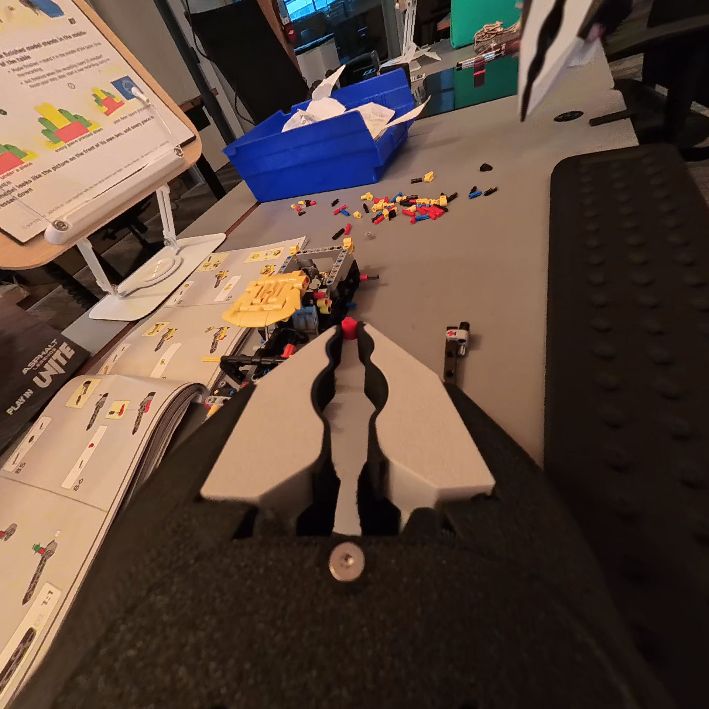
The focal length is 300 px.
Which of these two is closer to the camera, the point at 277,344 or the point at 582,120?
the point at 277,344

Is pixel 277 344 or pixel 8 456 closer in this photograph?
pixel 277 344

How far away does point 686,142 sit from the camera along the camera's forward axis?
0.755m

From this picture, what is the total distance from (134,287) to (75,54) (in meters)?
0.290

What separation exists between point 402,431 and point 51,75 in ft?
1.890

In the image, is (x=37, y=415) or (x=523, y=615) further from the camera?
(x=37, y=415)

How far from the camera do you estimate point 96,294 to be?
2.213 meters

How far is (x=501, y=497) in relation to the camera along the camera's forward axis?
0.209 feet

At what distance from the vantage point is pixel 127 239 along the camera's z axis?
2.778 m

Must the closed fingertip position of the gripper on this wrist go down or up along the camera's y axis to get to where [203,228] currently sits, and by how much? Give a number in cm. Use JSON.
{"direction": "up", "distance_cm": 24.5}

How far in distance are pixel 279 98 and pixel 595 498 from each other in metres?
1.661

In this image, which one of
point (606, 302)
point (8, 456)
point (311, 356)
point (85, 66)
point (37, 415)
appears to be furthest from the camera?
point (85, 66)

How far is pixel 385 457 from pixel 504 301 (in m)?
0.220

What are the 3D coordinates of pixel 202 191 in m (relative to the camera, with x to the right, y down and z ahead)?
(-1.907, -2.041, 3.725)

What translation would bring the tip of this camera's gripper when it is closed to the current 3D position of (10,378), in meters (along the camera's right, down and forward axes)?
(-0.379, 0.041, 0.175)

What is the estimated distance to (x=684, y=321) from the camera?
0.556 ft

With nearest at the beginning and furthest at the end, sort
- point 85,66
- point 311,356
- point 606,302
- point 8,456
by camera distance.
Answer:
1. point 311,356
2. point 606,302
3. point 8,456
4. point 85,66

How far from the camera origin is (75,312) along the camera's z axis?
2.309 meters

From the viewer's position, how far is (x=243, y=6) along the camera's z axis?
1182mm

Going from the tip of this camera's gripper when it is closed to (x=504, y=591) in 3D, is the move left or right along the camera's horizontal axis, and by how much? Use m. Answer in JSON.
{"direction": "right", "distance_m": 0.023}

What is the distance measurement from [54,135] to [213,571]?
52.5 centimetres

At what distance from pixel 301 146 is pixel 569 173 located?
379 mm

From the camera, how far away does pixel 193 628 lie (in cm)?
4.3

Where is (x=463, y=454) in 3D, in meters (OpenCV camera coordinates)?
(0.027, 0.024, 0.073)

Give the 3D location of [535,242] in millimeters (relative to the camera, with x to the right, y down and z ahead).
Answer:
(170, -105, 280)

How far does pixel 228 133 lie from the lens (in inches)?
27.98

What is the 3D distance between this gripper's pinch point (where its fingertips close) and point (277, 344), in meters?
0.114
